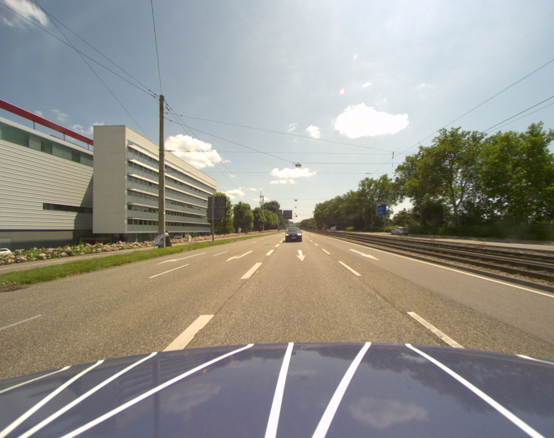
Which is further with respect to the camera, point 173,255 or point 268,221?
point 268,221

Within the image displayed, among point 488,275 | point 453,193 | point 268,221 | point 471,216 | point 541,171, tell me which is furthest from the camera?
point 268,221

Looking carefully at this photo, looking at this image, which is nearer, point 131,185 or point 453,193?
point 453,193

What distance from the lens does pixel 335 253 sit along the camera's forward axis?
13.6m

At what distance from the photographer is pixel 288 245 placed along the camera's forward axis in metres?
21.5

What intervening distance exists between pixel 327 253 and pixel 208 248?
11303mm

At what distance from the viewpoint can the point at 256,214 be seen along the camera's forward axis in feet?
211

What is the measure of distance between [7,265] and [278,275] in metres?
13.0

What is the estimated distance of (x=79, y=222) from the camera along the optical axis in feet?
204

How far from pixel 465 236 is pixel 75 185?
84004mm

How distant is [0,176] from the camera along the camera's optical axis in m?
47.0

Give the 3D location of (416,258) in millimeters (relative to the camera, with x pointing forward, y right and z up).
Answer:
(10907, 7042, -1999)

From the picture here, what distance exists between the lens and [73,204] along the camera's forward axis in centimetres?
6085

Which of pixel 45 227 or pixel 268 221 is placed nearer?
pixel 45 227

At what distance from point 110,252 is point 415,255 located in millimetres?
20565

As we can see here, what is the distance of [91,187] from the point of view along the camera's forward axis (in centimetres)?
6589

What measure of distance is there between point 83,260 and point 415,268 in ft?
54.6

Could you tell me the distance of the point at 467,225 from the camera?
3189 centimetres

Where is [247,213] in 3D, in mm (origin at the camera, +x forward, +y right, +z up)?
(52332, -6329, 1065)

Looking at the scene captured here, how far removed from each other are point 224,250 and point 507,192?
31.4m

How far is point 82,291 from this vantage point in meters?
7.05

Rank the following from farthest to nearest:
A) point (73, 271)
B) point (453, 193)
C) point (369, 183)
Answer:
point (369, 183), point (453, 193), point (73, 271)

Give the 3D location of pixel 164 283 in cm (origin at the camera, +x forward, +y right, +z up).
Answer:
(750, -359, -208)
